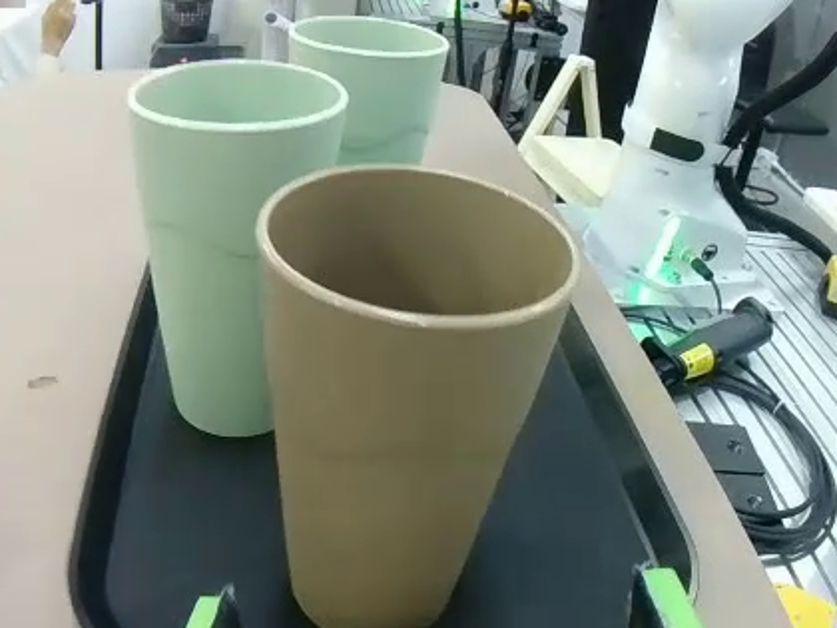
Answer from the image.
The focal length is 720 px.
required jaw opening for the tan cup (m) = 0.073
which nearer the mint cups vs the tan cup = tan cup
